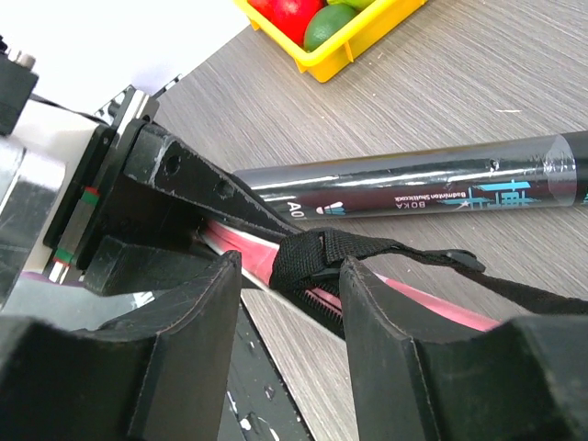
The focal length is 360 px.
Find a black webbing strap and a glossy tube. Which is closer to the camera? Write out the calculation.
Black webbing strap: at (310, 256), depth ≈ 15.4 cm
Glossy tube: at (531, 172), depth ≈ 30.7 cm
Depths: 15.4 < 30.7
Closer to the camera: black webbing strap
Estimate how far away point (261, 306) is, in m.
0.41
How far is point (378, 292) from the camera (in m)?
0.10
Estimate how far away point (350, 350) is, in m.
0.12
